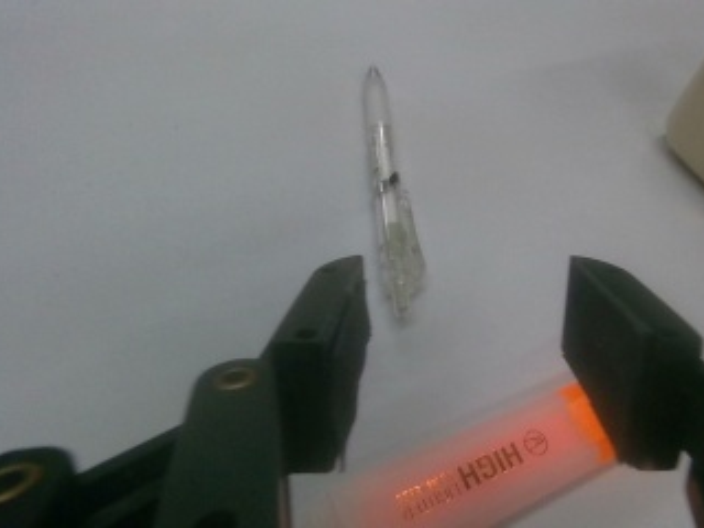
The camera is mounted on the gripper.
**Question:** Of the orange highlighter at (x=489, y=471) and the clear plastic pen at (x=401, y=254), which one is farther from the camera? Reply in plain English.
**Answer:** Between the clear plastic pen at (x=401, y=254) and the orange highlighter at (x=489, y=471), the one lying at greater depth is the clear plastic pen.

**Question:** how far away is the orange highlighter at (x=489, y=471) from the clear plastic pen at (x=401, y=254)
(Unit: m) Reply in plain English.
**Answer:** Measured point to point, the clear plastic pen at (x=401, y=254) and the orange highlighter at (x=489, y=471) are 0.080 metres apart.

